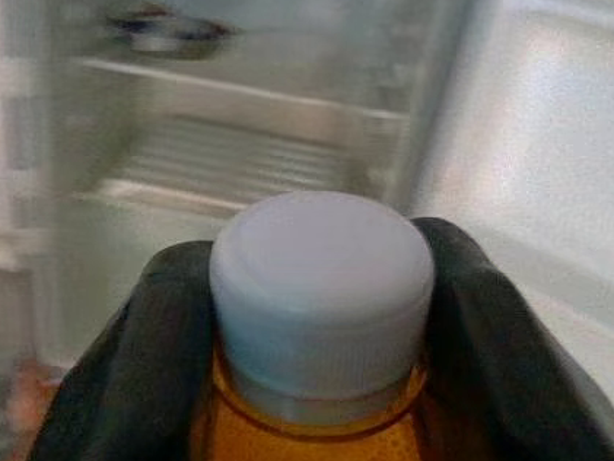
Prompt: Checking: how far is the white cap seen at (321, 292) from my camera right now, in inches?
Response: It's about 2.6 inches away.

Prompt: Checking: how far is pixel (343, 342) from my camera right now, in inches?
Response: It's about 2.6 inches away.

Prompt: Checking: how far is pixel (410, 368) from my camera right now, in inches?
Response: It's about 2.9 inches away.

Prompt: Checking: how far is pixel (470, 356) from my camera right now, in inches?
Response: It's about 2.6 inches away.

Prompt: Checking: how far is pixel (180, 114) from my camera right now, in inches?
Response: It's about 36.7 inches away.

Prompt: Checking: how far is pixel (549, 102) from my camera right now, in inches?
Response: It's about 17.2 inches away.

